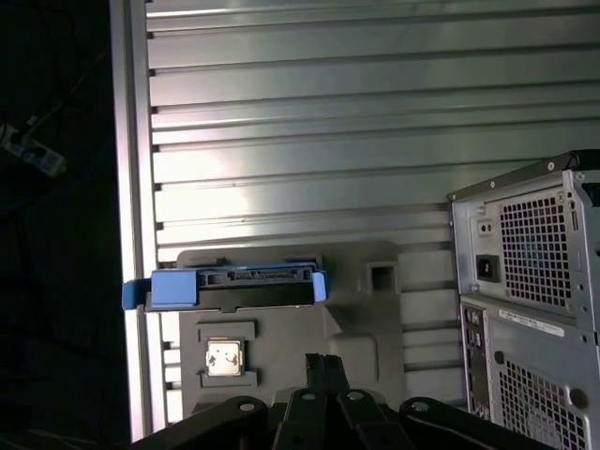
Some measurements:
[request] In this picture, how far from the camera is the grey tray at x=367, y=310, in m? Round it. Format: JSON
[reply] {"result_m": 0.37}
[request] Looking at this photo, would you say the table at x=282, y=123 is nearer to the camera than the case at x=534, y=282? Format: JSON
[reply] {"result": false}
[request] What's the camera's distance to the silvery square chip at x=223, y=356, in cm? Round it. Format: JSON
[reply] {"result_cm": 35}
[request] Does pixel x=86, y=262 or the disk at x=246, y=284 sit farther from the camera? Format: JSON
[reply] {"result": "pixel x=86, y=262"}
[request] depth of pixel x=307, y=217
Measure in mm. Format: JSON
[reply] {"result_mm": 377}
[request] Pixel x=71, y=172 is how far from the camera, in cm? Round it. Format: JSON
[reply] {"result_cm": 120}
